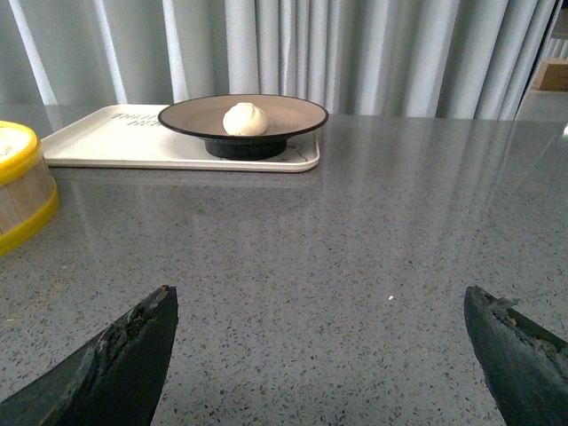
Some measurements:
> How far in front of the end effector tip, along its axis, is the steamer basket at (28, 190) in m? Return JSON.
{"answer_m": 0.196}
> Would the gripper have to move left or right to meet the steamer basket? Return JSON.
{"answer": "left"}
